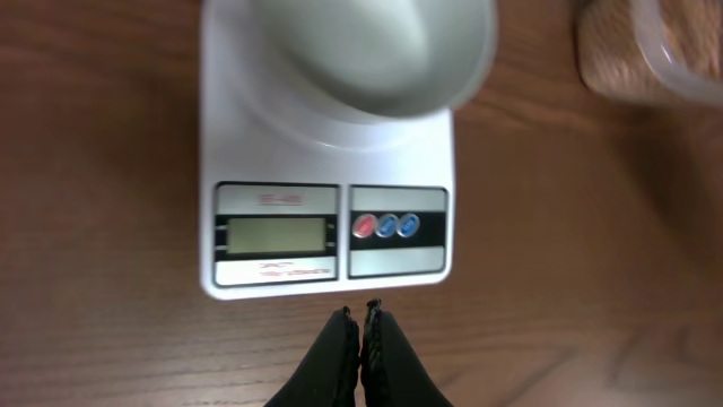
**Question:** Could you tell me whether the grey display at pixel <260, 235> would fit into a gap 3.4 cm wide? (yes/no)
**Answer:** yes

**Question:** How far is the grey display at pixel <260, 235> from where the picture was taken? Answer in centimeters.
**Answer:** 19.6 cm

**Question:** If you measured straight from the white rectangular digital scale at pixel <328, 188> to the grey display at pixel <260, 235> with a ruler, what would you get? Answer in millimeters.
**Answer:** 46 mm

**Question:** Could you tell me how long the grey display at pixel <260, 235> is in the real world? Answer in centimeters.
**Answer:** 5.2 cm

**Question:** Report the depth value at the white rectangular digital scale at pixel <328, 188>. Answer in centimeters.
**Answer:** 21.0 cm

